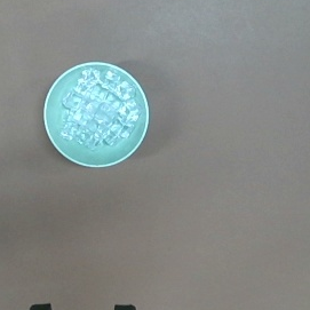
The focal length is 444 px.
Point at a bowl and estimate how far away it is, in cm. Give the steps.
Position in the image: (53, 116)
Opposite edges: (44, 115), (149, 115)
Apparent size = 149 − 44 = 105 px
Actual size ≈ 13.5 cm
Depth = focal length × actual size ÷ apparent size = 444 × 13.5 ÷ 105 = 57.1 cm
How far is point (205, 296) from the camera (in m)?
0.669
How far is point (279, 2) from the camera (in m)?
0.568
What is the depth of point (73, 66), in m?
0.605
